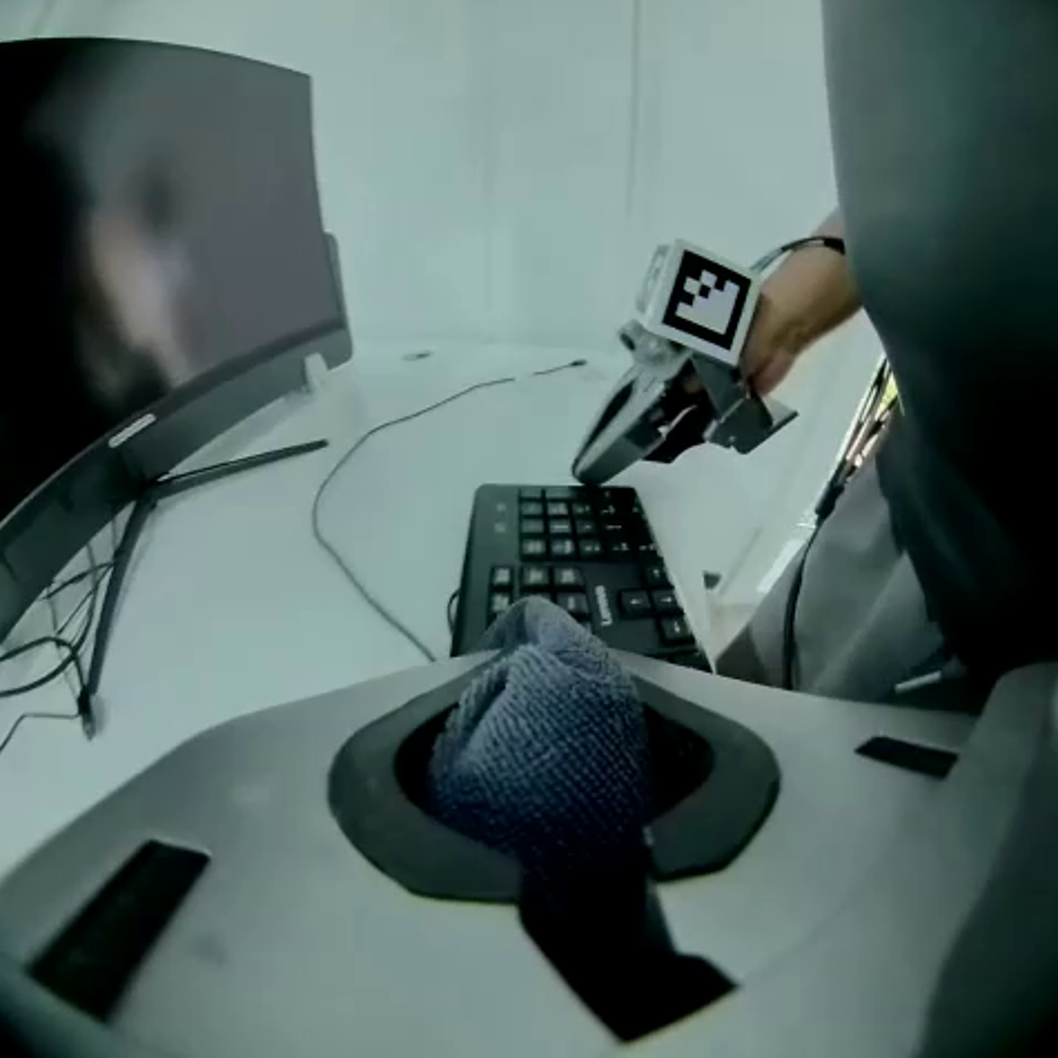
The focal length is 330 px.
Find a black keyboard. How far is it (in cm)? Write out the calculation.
Location: (580, 549)
Endpoints: (464, 566), (668, 579)
Size in the image = sqrt((668 - 464)^2 + (579 - 566)^2) = 204 px
Actual size ≈ 12.8 cm
Depth = focal length * actual size / size in the image = 330 * 12.8 / 204 = 20.7 cm
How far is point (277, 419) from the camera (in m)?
0.414
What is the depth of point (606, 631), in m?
0.169
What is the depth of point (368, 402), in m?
0.455
